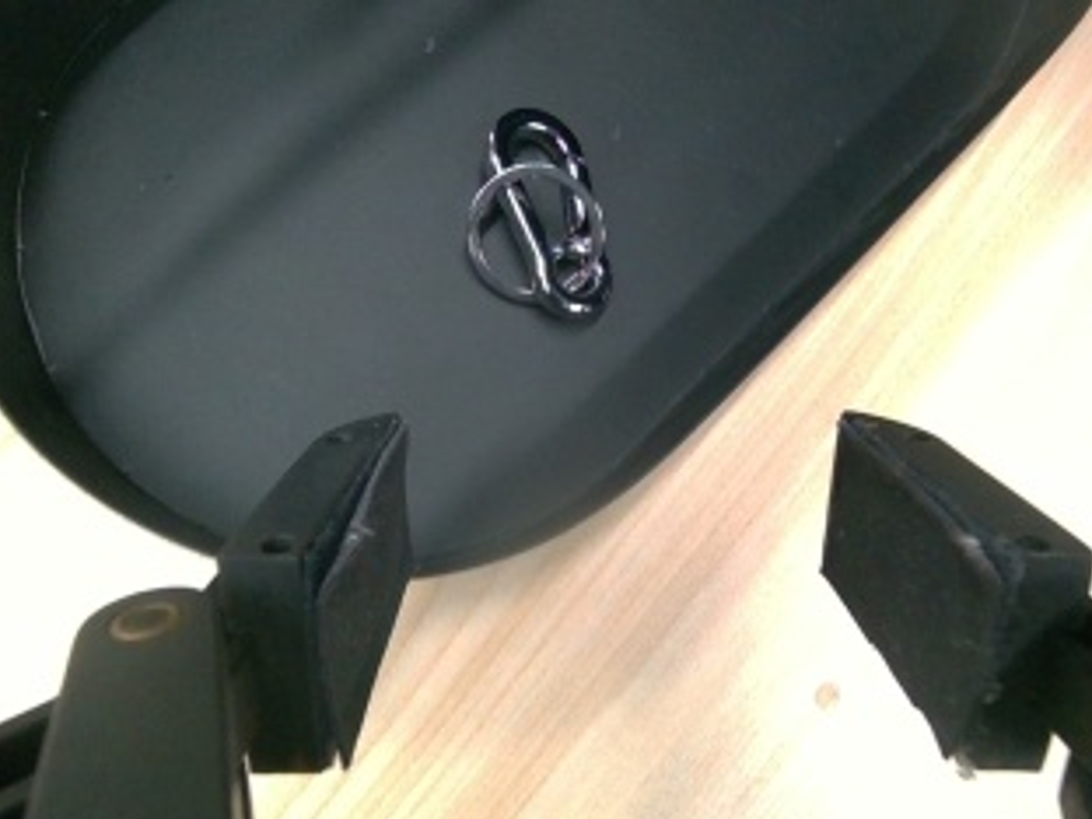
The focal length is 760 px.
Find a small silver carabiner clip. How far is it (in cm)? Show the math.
Pixel: (568, 274)
Edge pixels: (518, 109), (547, 310)
Span in pixels = √((547 − 518)² + (310 − 109)²) = 203 px
Real span ≈ 4.8 cm
Distance from the camera = focal length × real span ÷ span in pixels = 760 × 4.8 ÷ 203 = 18.0 cm
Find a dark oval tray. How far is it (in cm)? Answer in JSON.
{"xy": [204, 159], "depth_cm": 16.7}
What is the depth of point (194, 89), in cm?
16.8
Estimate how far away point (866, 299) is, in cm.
18.9
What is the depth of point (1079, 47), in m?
0.214
